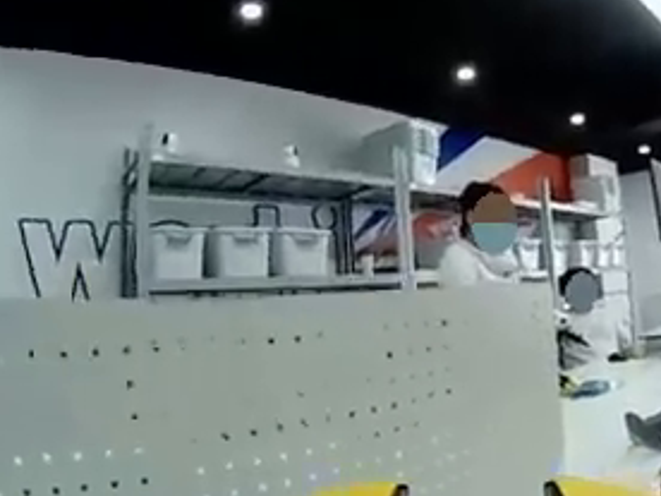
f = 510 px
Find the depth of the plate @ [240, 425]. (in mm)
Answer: 408 mm
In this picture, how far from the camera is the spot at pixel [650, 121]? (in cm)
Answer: 448.4 cm
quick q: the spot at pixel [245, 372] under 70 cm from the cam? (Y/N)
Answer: Y
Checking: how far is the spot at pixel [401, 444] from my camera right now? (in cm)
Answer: 48.9 cm
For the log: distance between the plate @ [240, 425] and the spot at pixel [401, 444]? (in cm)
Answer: 17.6 cm
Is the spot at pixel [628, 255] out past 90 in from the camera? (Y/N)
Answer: Y
